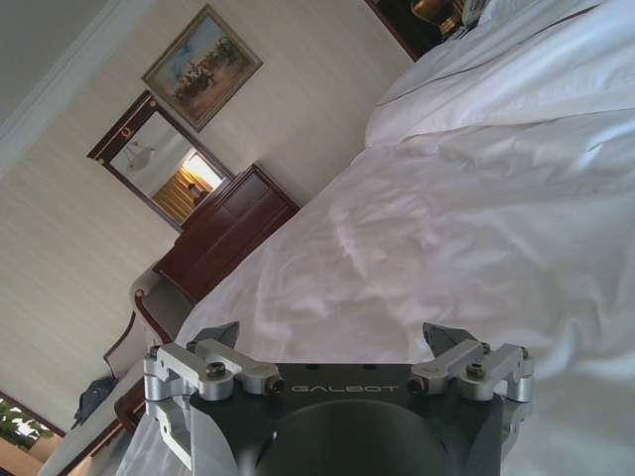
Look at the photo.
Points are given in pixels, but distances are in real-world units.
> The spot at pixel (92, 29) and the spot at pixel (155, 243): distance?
1.75 meters
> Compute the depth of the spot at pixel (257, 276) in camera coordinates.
1.19 meters
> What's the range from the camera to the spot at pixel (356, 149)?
3.43 meters
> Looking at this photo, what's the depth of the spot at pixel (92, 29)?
2.96 meters
